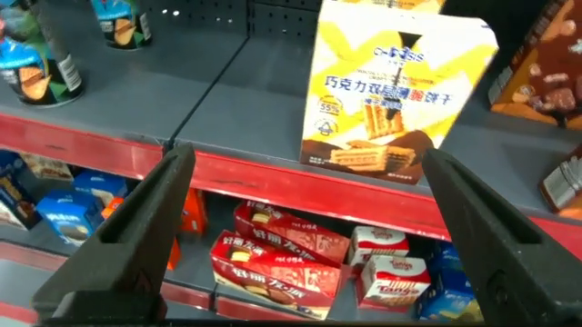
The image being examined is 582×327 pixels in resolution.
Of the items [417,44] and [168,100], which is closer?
[417,44]

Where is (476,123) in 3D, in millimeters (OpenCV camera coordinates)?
(225, -45, 356)

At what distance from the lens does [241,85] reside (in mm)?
382

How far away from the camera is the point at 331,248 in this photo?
1.799 ft

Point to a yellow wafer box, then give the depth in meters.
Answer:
[395,82], 0.207 meters

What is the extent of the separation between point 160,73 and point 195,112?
10.2 cm

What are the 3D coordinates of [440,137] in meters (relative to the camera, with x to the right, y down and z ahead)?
(0.119, -0.019, 0.234)

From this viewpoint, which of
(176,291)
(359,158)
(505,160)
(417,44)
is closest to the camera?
(417,44)

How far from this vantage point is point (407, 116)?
22.4 cm

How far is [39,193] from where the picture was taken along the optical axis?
0.71 meters

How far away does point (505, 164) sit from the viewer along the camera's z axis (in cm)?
31.0

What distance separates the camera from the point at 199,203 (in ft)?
2.05

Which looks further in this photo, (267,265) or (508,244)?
(267,265)

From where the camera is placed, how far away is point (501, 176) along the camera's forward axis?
0.30 metres

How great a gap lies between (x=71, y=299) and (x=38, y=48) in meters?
0.34

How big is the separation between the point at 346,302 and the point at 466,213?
0.56 metres

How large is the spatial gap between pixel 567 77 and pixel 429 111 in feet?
0.78

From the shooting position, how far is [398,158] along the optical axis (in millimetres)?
255
